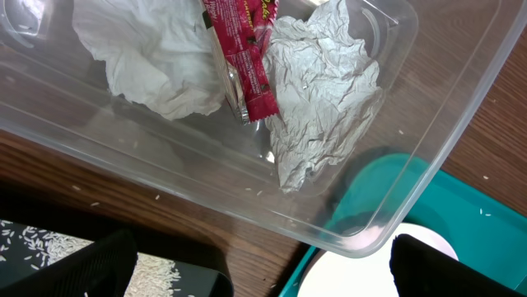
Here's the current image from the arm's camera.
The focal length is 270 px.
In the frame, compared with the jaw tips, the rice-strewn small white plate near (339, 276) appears lower.
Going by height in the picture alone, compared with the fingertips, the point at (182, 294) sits lower.
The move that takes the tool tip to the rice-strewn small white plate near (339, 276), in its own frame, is 8.2 cm right, 17.9 cm down and 12.8 cm forward.
